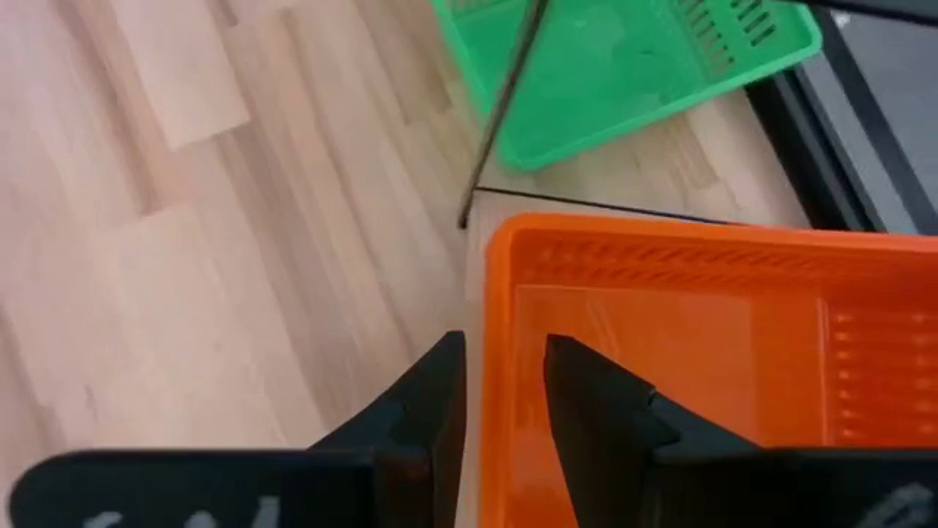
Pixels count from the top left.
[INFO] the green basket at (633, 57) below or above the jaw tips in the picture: above
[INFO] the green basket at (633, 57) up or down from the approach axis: up
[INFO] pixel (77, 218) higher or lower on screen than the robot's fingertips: higher
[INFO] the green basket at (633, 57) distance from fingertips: 22 cm
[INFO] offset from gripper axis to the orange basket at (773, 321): 11 cm right, 3 cm down
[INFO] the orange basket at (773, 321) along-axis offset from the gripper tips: 7 cm
